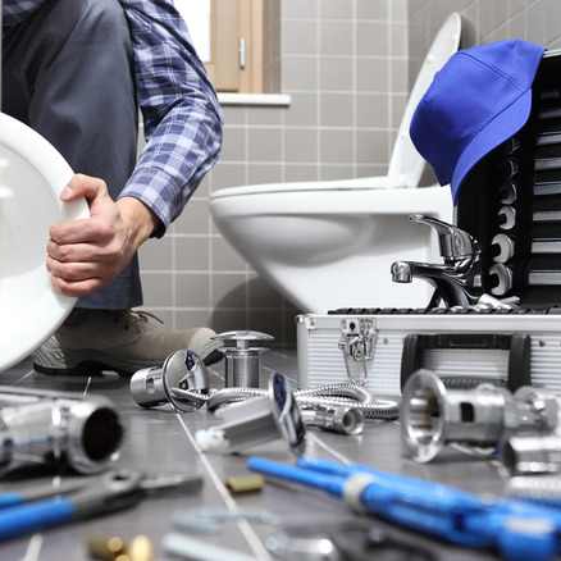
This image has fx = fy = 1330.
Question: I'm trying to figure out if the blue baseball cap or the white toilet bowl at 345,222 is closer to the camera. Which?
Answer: blue baseball cap

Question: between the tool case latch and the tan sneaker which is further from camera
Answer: tan sneaker

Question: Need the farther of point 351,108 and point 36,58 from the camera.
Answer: point 351,108

